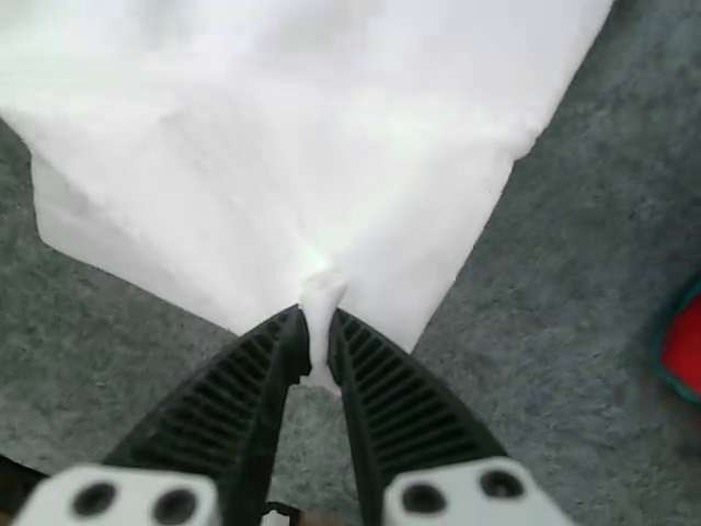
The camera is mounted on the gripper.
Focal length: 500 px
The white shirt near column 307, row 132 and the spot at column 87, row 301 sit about 110 mm from each other.
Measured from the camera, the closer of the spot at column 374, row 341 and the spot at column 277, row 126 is the spot at column 374, row 341.
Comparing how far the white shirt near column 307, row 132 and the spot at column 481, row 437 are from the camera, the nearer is the spot at column 481, row 437.
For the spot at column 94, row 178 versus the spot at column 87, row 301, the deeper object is the spot at column 87, row 301.
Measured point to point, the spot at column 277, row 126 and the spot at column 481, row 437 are 106 mm apart.
